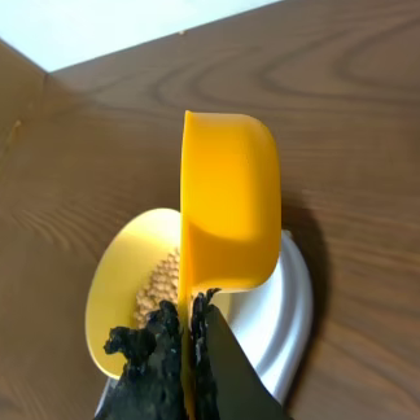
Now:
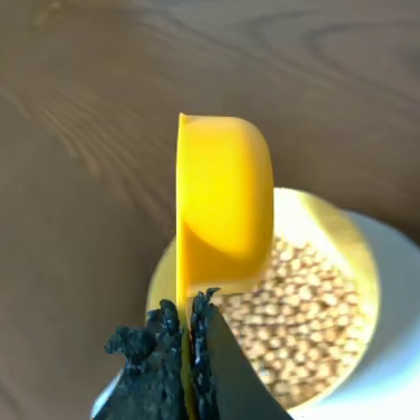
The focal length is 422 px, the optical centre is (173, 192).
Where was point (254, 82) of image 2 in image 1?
[160, 133]
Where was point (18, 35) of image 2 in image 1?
out of view
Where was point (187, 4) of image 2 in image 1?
[108, 88]
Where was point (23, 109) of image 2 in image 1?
[10, 216]
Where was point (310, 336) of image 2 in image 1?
hidden
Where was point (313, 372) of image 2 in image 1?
hidden
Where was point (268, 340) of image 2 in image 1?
hidden
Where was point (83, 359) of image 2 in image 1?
[83, 395]
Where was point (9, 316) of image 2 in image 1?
[28, 385]
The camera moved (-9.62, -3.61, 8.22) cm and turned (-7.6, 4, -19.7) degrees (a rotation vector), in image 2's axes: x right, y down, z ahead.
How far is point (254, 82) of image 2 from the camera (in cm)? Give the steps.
Same point in image 1: (160, 133)
Lens distortion: small
With the camera's turn undone = (160, 133) rotated by (7.6, -4, 19.7) degrees = (161, 69)
Disparity in x = 161 - 254 = -93 px
Pixels from centre = 161 - 173 = -12 px
Depth = (focal length * move right - pixels from centre * move ahead) / disparity = (422 * (-9.62) - (-12) * 8.22) / (-93) = (-4059.64 - (-98.64)) / (-93) = -3961 / (-93) = 42.6 cm
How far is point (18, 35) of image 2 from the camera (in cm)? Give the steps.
Same point in image 1: out of view, so can't triangulate
Depth ~ 82.2 cm
